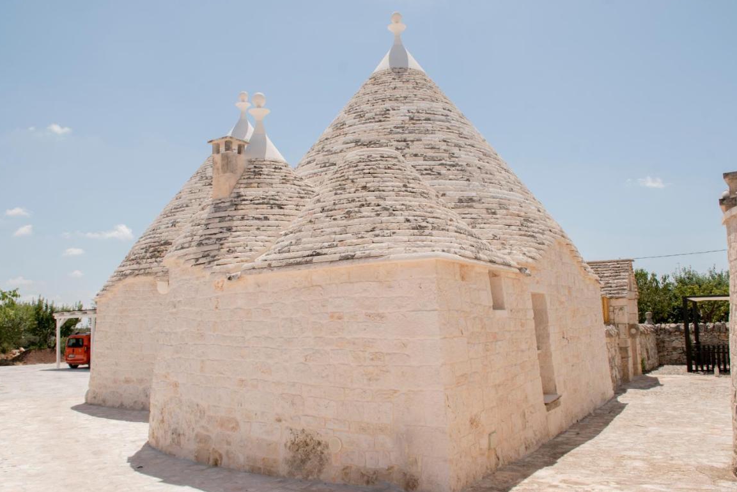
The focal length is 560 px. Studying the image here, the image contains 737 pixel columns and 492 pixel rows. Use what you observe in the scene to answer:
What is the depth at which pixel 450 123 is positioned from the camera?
10.7m

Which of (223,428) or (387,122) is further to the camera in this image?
(387,122)

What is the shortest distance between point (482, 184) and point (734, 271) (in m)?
4.41

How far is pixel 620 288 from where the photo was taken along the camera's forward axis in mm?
16253

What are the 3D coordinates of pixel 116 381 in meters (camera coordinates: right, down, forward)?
(-5.75, 3.09, 13.01)

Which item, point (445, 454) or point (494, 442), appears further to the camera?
point (494, 442)

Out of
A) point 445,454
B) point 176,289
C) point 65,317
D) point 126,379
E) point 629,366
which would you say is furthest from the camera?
point 65,317

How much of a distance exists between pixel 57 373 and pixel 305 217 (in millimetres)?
18864

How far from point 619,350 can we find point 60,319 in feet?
67.6

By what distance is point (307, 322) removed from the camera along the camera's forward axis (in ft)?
21.1

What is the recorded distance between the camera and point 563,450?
7558 millimetres

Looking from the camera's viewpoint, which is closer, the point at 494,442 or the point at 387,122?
the point at 494,442

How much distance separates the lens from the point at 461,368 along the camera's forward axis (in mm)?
5928

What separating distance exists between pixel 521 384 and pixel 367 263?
10.1 feet

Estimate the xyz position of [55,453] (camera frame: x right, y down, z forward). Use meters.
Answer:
(-4.57, 3.03, 8.36)

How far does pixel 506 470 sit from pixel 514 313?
2.13 meters

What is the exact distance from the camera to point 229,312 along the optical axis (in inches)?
285

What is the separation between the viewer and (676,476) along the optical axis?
19.9 ft

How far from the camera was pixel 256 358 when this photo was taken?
685cm

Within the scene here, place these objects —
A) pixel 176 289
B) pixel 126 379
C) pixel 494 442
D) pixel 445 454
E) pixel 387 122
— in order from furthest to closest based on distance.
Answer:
pixel 126 379, pixel 387 122, pixel 176 289, pixel 494 442, pixel 445 454

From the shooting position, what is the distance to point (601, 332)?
12205 millimetres

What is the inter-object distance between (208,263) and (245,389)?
177 cm

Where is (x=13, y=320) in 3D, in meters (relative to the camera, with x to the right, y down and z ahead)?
(-18.46, 3.85, 29.81)
